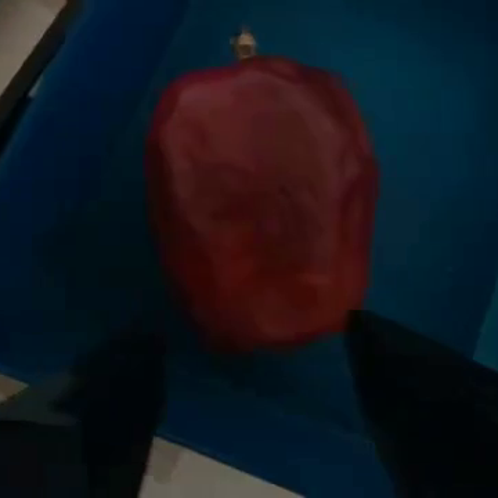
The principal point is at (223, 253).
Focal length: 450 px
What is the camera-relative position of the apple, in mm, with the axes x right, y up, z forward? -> (9, 12, 106)
